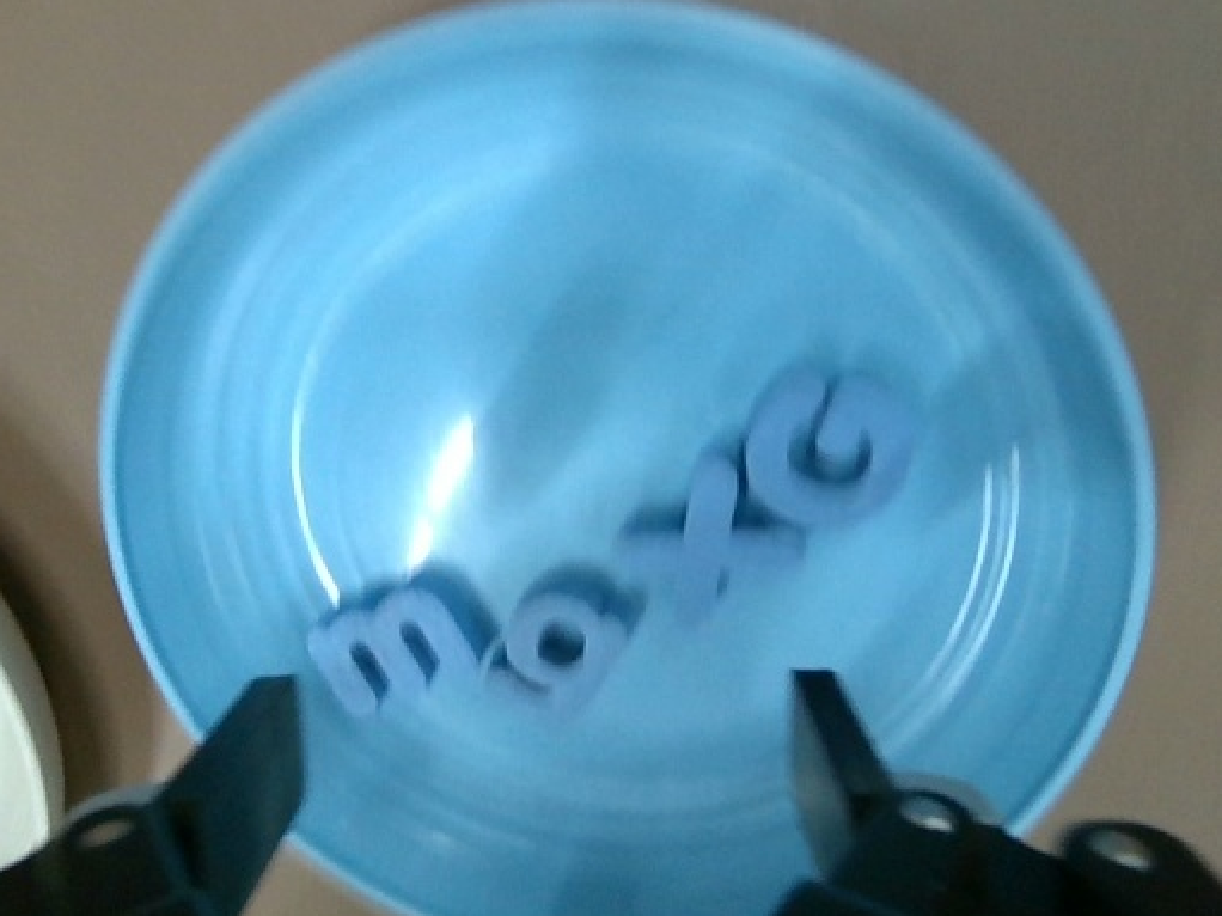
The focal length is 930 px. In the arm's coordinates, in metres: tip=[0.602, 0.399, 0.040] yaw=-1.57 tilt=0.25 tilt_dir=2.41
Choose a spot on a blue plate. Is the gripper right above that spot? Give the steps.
Blue plate: pixel (630, 211)
Going straight down, the gripper lands at: (590, 576)
Error right in the image ≈ 0.010 m
Error up in the image ≈ 0.080 m
Image right, in the arm's axes = (cos(yaw), sin(yaw)) = (cos(-1.57), sin(-1.57)) = (0.001, -1.000)
Image up, in the arm's axes = (-sin(yaw), cos(yaw)) = (1.000, 0.001)
Move = error right × image right + error up × image up = 0.010 × (0.001, -1.000) + 0.080 × (1.000, 0.001) = (0.080, -0.010) m
Goal = tip + move = (0.602, 0.399) + (0.080, -0.010) = (0.682, 0.389) m
Distance to move = √(0.080² + (-0.010)²) = 0.081 m
Lined up (within 0.02 m)? 0.081 ≥ 0.02, so no
